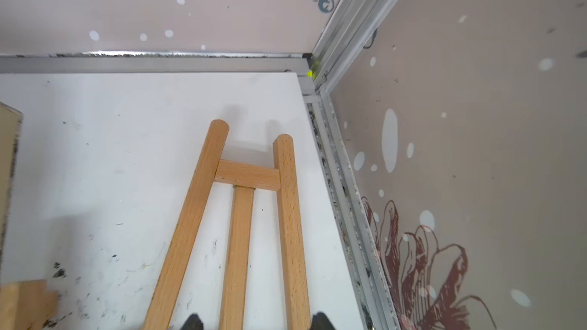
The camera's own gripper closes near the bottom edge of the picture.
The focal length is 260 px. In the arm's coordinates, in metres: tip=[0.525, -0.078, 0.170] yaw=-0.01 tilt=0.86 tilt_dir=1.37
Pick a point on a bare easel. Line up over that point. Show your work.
Bare easel: pixel (236, 256)
Spot straight below the gripper: (224, 303)
Error right in the picture ≈ 0.009 m
Error up in the picture ≈ 0.038 m
Picture right, in the arm's axes = (cos(yaw), sin(yaw)) = (cos(-0.01), sin(-0.01)) = (1.000, -0.010)
Picture up, in the arm's axes = (-sin(yaw), cos(yaw)) = (0.010, 1.000)
Move = error right × picture right + error up × picture up = 0.009 × (1.000, -0.010) + 0.038 × (0.010, 1.000) = (0.009, 0.038) m
Goal = tip + move = (0.525, -0.078) + (0.009, 0.038) = (0.534, -0.040) m
Distance to move = √(0.009² + 0.038²) = 0.039 m
Lined up already (within 0.02 m)? 0.039 ≥ 0.02, so no
